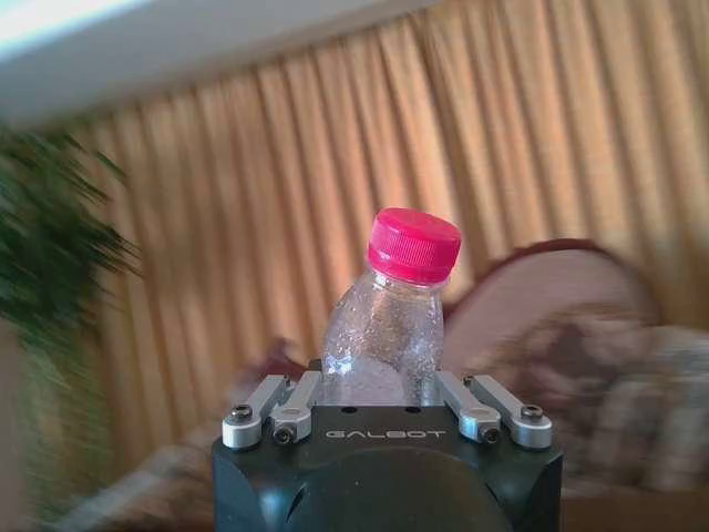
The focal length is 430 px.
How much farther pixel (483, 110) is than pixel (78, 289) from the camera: 0.9 ft.
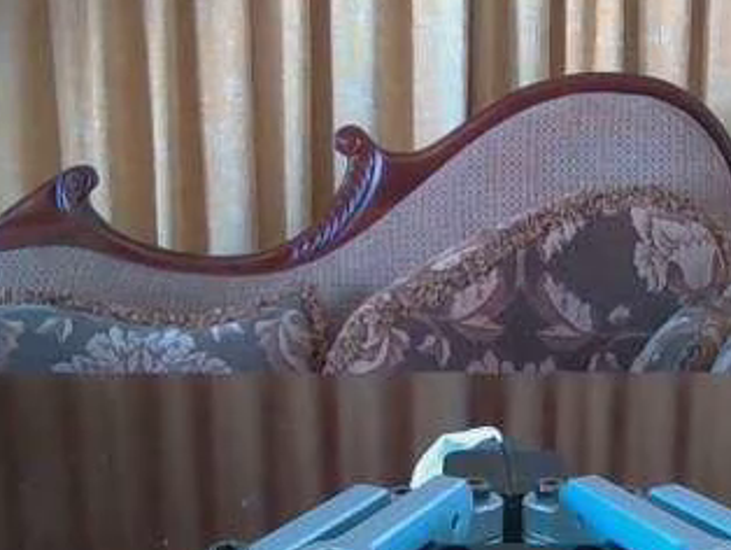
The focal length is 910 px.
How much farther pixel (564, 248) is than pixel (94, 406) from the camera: 3.1 ft.
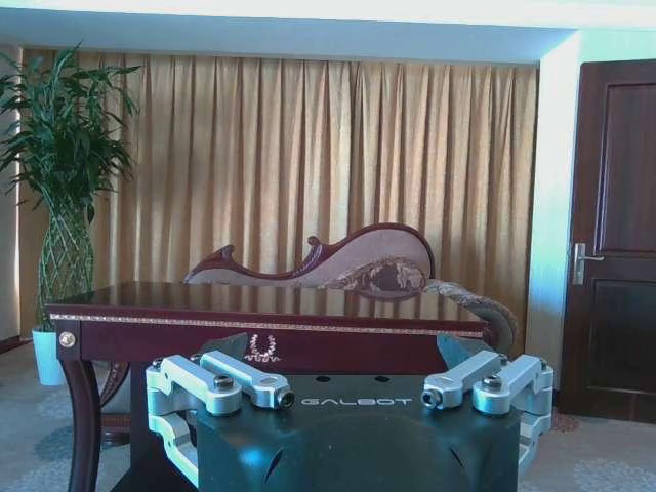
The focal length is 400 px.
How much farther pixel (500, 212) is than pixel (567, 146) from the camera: 2.7 ft.
